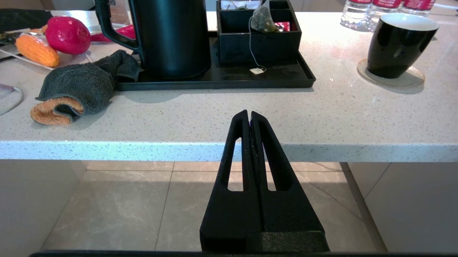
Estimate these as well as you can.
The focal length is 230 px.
(1) To push the white tag at pixel (x=256, y=70) away from the black cup, should I put my hand on the left or right side of the white tag at pixel (x=256, y=70), as seen from the camera?
Solution: Right
(2) Which appears later when sweeping across the photo from right to left, the white tag at pixel (x=256, y=70) or the black cup?
Solution: The white tag
